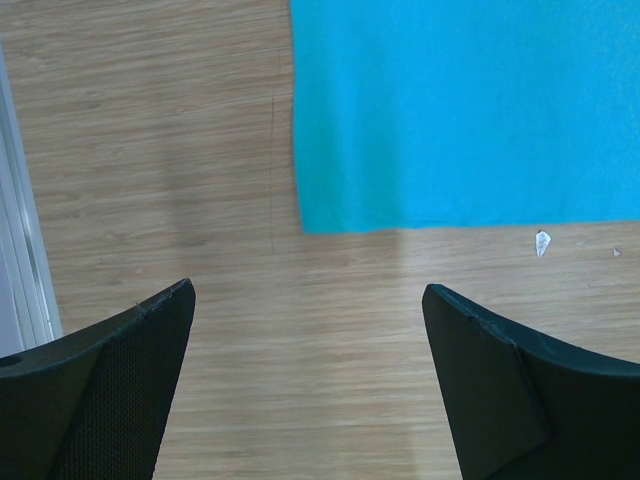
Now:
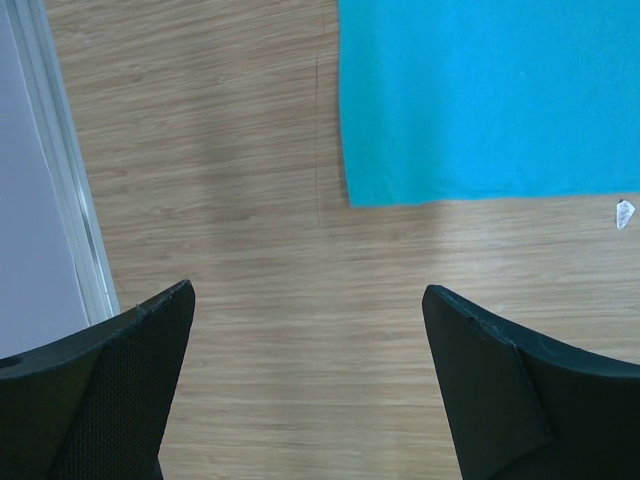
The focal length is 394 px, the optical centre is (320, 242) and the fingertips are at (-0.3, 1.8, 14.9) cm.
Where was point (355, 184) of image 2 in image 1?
[308, 213]
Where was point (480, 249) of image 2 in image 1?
[422, 274]
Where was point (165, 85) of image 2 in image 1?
[123, 113]
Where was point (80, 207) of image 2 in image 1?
[23, 229]
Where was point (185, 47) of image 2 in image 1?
[145, 78]
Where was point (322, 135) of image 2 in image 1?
[277, 166]
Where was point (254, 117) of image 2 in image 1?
[212, 147]
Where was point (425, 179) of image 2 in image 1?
[373, 210]
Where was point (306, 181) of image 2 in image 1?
[261, 209]
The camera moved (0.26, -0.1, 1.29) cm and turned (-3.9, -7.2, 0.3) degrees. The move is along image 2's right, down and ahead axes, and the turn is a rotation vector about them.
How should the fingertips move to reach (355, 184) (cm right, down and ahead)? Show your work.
Same point in image 1: (308, 213)
Lens distortion: small
Corrected for the turn = (308, 213) rotated by (3.9, 7.2, -0.3) degrees = (358, 186)
Disparity in x = 358 - 355 = 3 px, too small to triangulate
Depth by eye ≈ 24.6 cm
Right of the camera = (x - centre x) × depth / focal length = (355 - 320) × 24.6 / 394 = 2.2 cm
Down from the camera = (y - centre y) × depth / focal length = (184 - 242) × 24.6 / 394 = -3.6 cm
From the fingertips = (right, down, depth) - fingertips = (2.2, -3.6, 24.6) - (-0.3, 1.8, 14.9) = (2.5, -5.4, 9.7) cm
Between the fingers? no
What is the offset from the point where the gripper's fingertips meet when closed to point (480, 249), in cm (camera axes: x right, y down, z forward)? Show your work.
Same point in image 1: (422, 274)
Lens distortion: small
Corrected for the turn = (422, 274) rotated by (3.9, 7.2, -0.3) degrees = (477, 247)
Disparity in x = 477 - 480 = -3 px, too small to triangulate
Depth by eye ≈ 23.9 cm
Right of the camera = (x - centre x) × depth / focal length = (480 - 320) × 23.9 / 394 = 9.7 cm
Down from the camera = (y - centre y) × depth / focal length = (249 - 242) × 23.9 / 394 = 0.4 cm
From the fingertips = (right, down, depth) - fingertips = (9.7, 0.4, 23.9) - (-0.3, 1.8, 14.9) = (10.0, -1.4, 9.0) cm
Between the fingers? no
